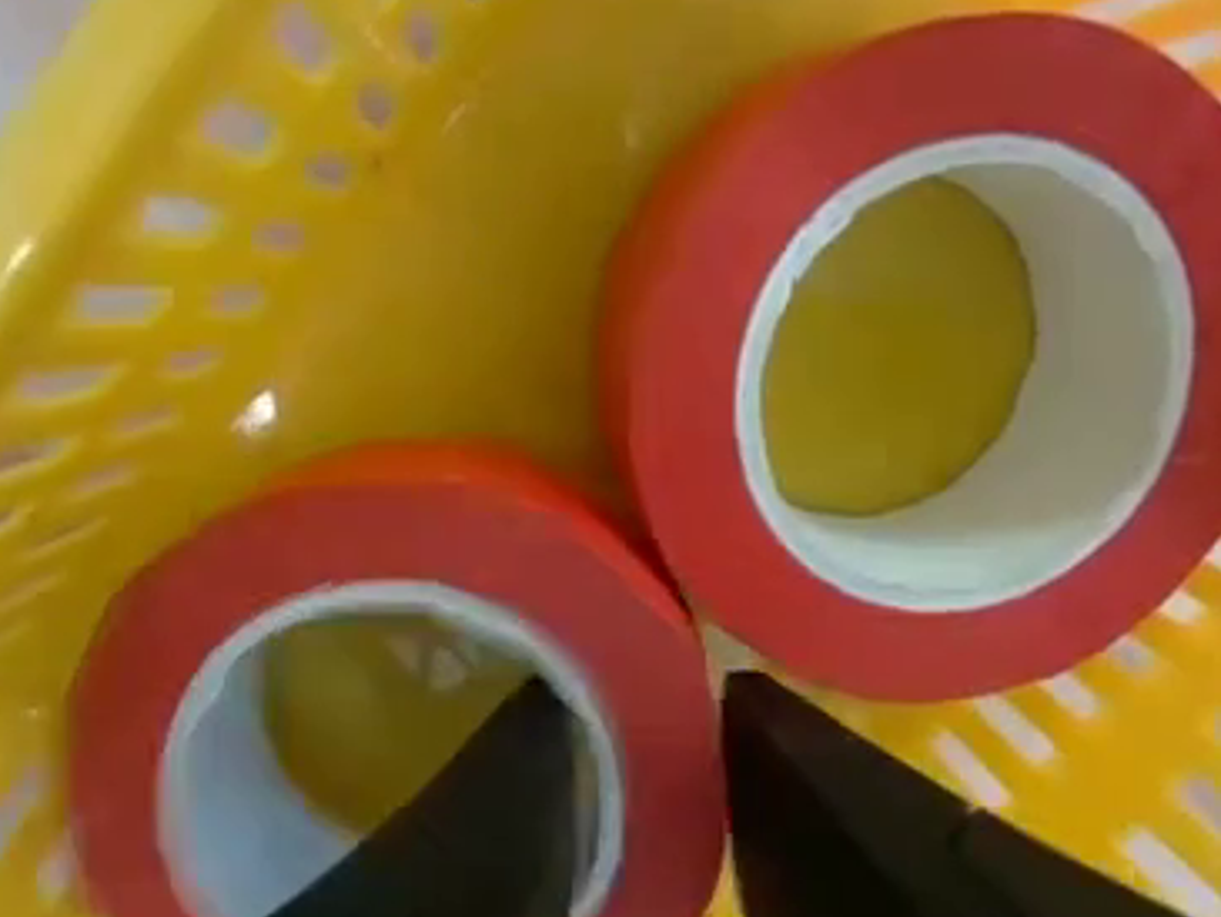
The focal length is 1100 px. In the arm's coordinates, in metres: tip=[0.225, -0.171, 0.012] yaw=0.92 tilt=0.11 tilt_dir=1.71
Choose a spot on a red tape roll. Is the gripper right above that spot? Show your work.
Red tape roll: pixel (379, 727)
Where the gripper would land: (671, 737)
Gap right in the image ≈ -0.031 m
Gap up in the image ≈ -0.007 m
Image right, in the arm's axes = (cos(yaw), sin(yaw)) = (cos(0.92), sin(0.92)) = (0.606, 0.796)
Image up, in the arm's axes = (-sin(yaw), cos(yaw)) = (-0.796, 0.606)
Move = gap right × image right + gap up × image up = -0.031 × (0.606, 0.796) + (-0.007) × (-0.796, 0.606) = (-0.013, -0.029) m
New position = tip + move = (0.225, -0.171) + (-0.013, -0.029) = (0.212, -0.200) m
Distance to move = √((-0.013)² + (-0.029)²) = 0.032 m
Lined up (within 0.02 m)? 0.032 ≥ 0.02, so no
